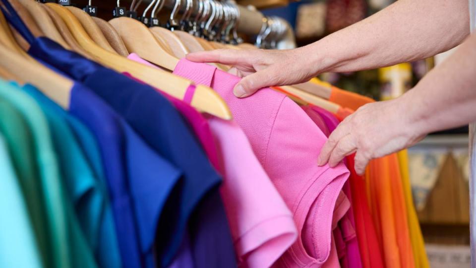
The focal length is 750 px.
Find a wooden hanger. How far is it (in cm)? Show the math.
Pixel: (146, 73)
Endpoints: (46, 4), (231, 117)
Span in the image = sqrt((231 - 46)^2 + (117 - 4)^2) = 217 px
Real span: about 26.0 cm
Depth = focal length * real span / span in the image = 750 * 26.0 / 217 = 89.9 cm
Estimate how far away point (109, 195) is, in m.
0.780
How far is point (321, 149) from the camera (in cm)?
99.6
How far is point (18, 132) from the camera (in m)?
0.721
